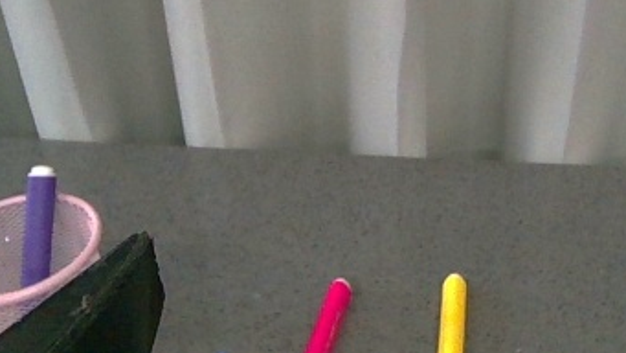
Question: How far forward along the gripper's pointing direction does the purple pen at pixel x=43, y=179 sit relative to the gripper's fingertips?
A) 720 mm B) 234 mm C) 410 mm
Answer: B)

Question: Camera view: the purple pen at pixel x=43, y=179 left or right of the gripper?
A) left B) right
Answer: A)

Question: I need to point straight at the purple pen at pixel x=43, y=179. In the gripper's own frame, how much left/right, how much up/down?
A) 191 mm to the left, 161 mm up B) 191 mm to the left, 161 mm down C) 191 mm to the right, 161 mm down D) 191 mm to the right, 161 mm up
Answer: B)

